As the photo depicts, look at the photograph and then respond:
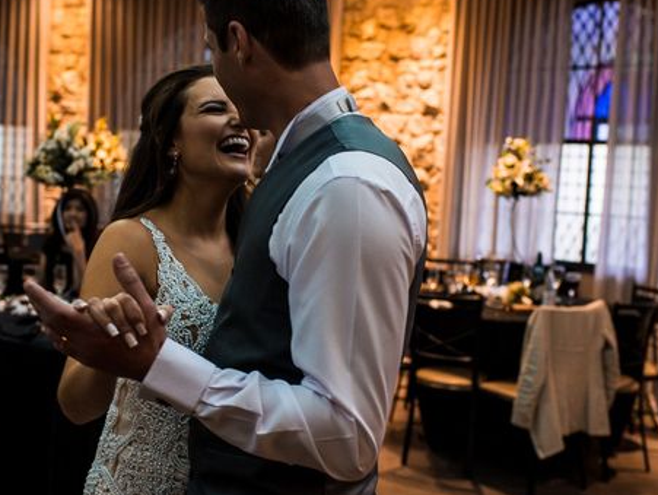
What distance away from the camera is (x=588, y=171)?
26.6ft

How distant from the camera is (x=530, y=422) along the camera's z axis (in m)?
4.99

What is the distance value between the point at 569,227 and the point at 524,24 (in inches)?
71.2

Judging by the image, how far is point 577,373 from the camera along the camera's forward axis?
5.11m

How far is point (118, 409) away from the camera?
168 cm

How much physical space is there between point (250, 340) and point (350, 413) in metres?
0.18

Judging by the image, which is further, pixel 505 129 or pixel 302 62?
pixel 505 129

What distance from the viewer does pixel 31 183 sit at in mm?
10080

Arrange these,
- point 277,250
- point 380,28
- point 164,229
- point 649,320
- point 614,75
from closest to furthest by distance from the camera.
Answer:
1. point 277,250
2. point 164,229
3. point 649,320
4. point 614,75
5. point 380,28

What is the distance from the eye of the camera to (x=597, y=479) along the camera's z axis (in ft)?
17.9

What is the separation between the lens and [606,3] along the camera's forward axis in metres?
7.91

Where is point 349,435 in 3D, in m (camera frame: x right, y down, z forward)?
(0.02, 0.22, 1.11)

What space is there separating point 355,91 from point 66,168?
4.28m

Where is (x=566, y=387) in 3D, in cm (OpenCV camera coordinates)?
(127, 75, 506)

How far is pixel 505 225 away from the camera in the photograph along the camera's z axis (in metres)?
8.39

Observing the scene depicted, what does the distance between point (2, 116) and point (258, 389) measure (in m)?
9.94

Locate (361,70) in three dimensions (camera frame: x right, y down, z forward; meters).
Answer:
(0.31, -1.71, 9.10)

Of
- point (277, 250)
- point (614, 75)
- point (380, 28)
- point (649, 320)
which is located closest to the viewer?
point (277, 250)

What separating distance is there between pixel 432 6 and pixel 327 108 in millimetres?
7926

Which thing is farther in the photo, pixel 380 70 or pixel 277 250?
pixel 380 70

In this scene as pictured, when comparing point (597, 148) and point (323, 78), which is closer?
point (323, 78)

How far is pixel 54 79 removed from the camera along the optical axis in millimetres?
10149

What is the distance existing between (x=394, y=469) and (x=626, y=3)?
4.33 m
